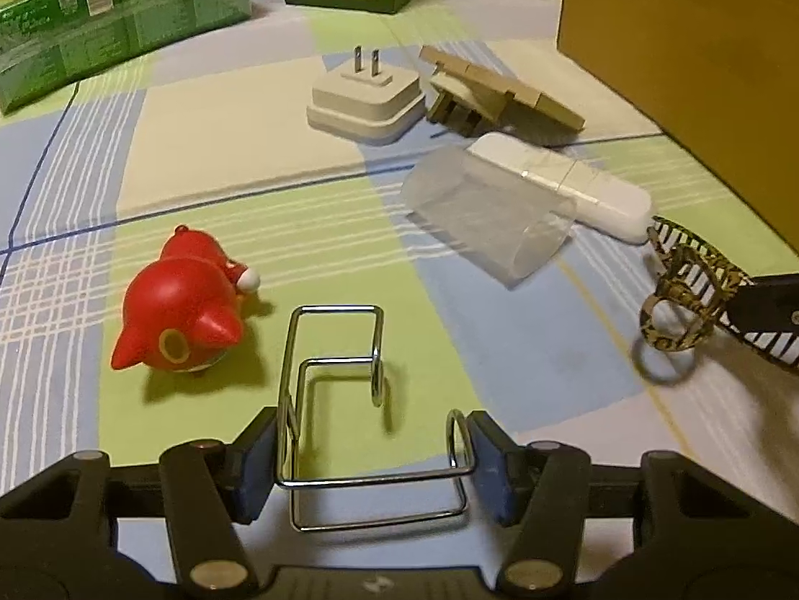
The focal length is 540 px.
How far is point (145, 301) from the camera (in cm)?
18.0
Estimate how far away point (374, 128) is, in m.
0.310
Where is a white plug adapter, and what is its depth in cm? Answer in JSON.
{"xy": [369, 106], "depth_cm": 30.6}
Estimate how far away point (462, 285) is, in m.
0.242
